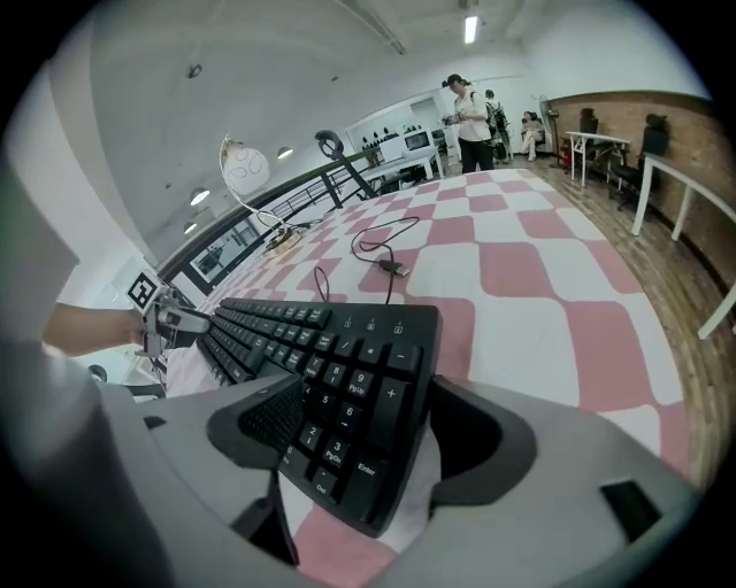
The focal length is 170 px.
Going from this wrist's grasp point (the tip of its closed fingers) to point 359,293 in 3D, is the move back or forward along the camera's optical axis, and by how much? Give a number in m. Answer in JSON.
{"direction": "forward", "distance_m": 0.110}

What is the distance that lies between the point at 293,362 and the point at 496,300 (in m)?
0.173

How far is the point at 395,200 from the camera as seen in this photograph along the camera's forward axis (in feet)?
1.518

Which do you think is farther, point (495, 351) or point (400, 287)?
point (400, 287)

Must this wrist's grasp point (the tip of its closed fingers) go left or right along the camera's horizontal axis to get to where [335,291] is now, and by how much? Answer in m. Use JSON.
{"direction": "left", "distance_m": 0.035}

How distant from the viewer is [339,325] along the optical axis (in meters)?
0.140

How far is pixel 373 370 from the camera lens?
102 millimetres

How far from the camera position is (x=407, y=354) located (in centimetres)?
9.8

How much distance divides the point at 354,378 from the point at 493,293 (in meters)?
0.137

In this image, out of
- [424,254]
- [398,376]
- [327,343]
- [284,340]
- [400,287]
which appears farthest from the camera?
[424,254]

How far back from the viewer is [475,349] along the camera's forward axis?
112 mm

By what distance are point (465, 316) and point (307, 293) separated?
0.731 ft

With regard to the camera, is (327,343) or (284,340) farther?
(284,340)

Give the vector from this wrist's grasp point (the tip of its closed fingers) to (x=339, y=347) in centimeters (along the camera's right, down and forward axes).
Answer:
(-1.0, -1.6, 0.7)

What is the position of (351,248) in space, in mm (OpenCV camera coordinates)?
(-26, -83, 326)

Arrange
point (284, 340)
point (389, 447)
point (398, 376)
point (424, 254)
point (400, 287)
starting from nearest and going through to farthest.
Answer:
point (389, 447)
point (398, 376)
point (284, 340)
point (400, 287)
point (424, 254)

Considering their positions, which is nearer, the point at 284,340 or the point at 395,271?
the point at 284,340

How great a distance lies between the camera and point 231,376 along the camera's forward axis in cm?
15.5

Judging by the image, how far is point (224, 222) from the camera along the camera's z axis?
84.4 centimetres

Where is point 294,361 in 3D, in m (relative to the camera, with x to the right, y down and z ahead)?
(-0.052, 0.051, 0.120)

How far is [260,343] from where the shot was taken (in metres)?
0.160

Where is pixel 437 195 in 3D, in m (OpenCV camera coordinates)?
(0.171, -0.228, 0.365)

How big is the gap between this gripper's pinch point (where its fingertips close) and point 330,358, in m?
0.020

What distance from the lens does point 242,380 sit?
135mm

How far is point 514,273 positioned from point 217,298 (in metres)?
0.827

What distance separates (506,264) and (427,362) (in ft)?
0.466

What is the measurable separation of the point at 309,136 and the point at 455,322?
7.667 meters
